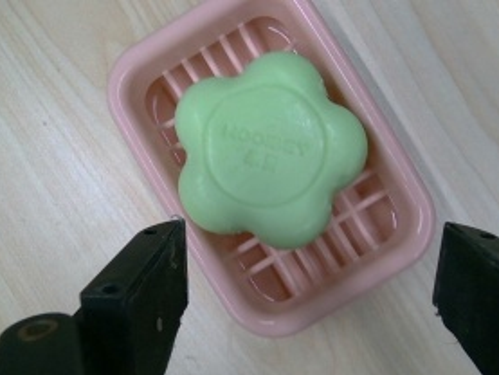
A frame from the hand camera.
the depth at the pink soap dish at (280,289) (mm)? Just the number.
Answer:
155
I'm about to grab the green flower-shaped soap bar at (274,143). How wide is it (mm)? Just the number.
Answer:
58
